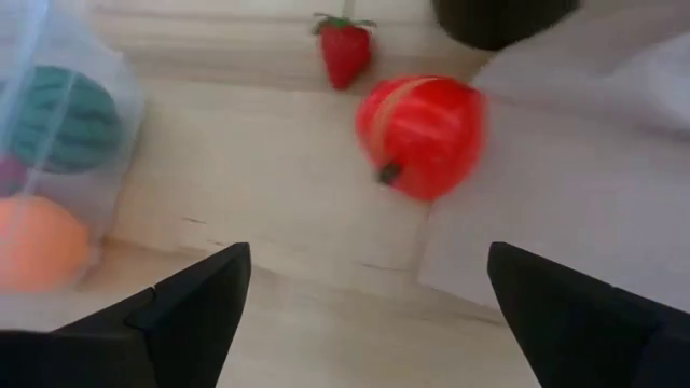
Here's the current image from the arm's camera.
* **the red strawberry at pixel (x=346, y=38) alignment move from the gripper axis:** 10 mm left and 71 mm up
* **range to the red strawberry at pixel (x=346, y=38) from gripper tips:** 135 mm
